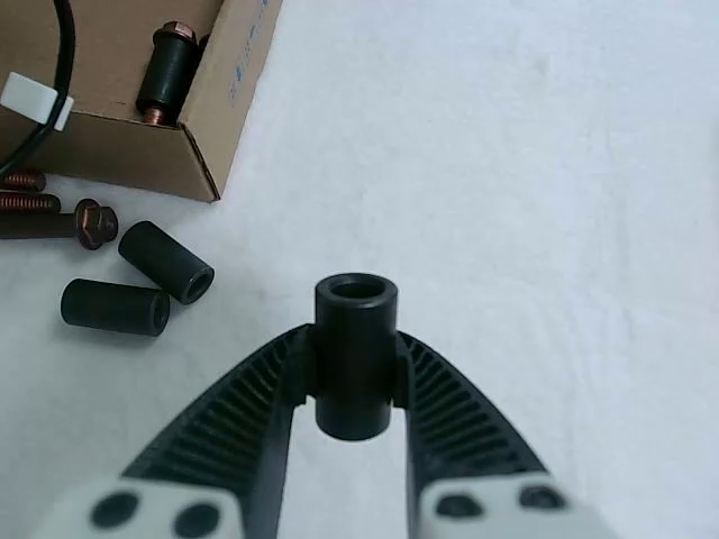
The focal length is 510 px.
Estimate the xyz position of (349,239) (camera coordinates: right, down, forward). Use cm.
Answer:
(-0.8, -1.3, 21.7)

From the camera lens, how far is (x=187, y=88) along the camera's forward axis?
0.746 feet

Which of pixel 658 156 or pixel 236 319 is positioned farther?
pixel 658 156

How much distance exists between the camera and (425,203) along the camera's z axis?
0.23 meters

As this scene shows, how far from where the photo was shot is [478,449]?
0.09 meters

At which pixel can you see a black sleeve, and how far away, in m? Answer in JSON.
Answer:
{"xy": [356, 349], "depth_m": 0.118}

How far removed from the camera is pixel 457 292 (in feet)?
0.69

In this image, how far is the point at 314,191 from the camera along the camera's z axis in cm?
22.5

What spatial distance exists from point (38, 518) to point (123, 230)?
0.362 feet

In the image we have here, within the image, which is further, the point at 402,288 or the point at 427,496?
the point at 402,288

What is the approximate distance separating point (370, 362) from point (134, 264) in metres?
0.12

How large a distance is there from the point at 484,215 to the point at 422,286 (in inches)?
1.75

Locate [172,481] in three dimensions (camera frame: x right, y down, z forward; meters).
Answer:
(-0.030, 0.032, 0.077)

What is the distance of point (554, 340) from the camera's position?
0.670ft

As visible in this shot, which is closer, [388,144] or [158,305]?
[158,305]

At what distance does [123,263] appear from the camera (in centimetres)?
20.9

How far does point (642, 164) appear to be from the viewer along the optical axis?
23.6cm

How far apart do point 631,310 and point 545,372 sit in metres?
0.05
